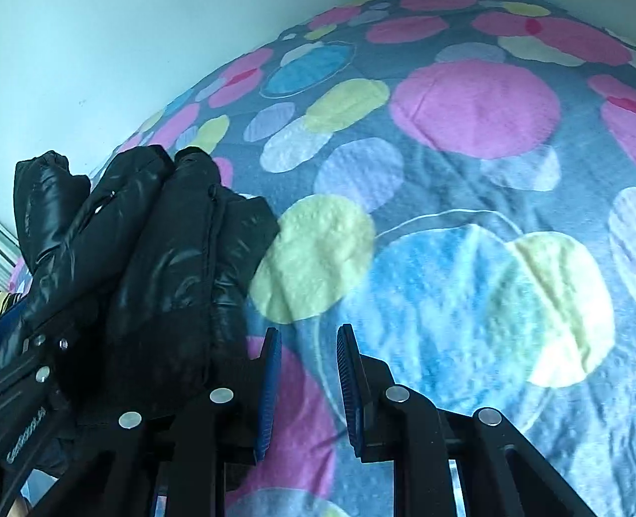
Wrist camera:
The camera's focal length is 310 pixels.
Depth to the point at (362, 401), please.
approximately 8 cm
Depth to the point at (237, 31), please.
approximately 57 cm
Depth to the jacket at (166, 266), please.
approximately 16 cm
Depth to the point at (240, 54), please.
approximately 62 cm
Depth to the point at (497, 278), please.
approximately 14 cm
